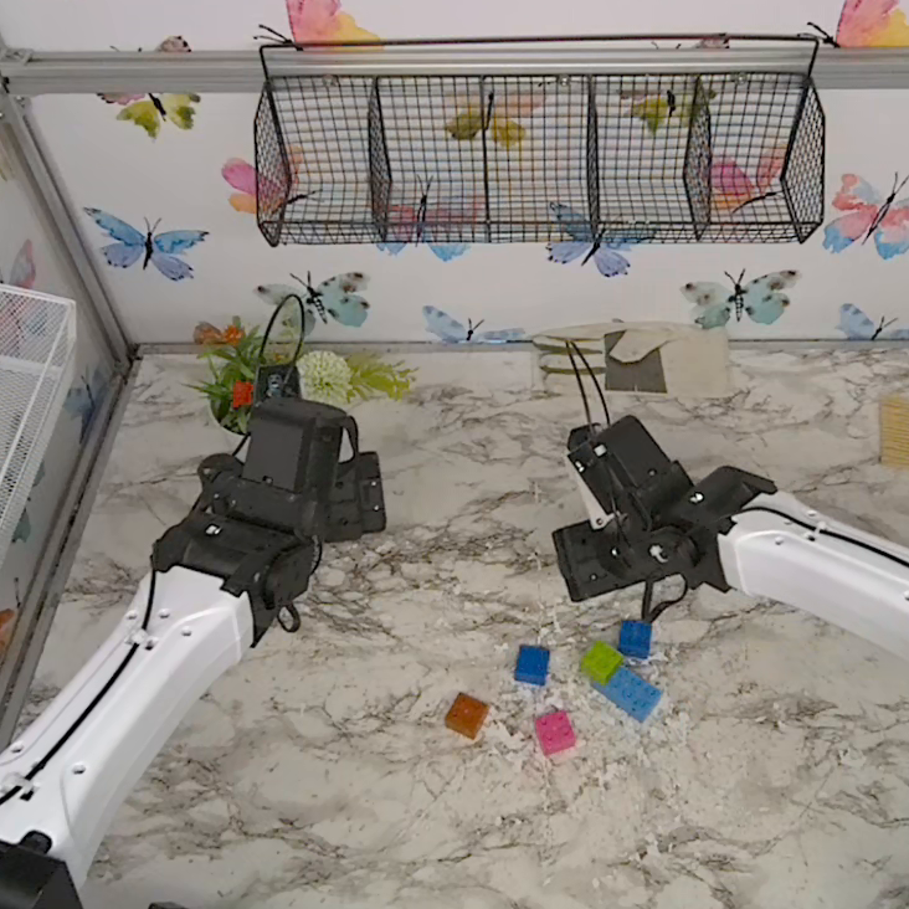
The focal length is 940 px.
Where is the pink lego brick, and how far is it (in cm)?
(554, 729), 88.9 cm
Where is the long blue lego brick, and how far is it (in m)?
(628, 691), 0.921 m
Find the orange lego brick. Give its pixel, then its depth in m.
(467, 714), 0.900 m
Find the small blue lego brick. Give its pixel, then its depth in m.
(530, 664), 0.933 m
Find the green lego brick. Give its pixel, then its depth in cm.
(601, 661), 91.8 cm
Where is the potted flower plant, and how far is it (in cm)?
(235, 355), 98.3 cm
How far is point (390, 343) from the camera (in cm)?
127.1
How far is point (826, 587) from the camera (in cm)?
57.7
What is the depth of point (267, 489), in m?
0.63
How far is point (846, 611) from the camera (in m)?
0.57
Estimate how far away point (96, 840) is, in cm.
46.0
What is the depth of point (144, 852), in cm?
84.1
